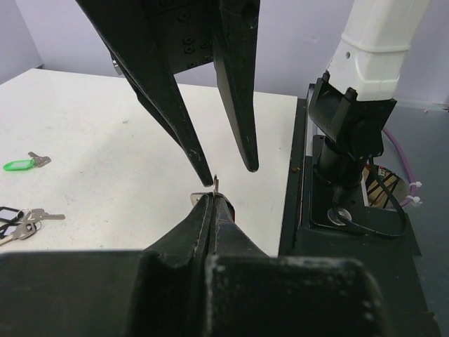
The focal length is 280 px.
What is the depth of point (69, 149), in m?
0.47
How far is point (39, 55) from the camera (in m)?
0.76
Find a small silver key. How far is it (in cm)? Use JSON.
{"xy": [38, 214], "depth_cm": 36.3}
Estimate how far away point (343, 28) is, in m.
0.54
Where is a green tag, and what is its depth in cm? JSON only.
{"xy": [19, 165], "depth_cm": 43.3}
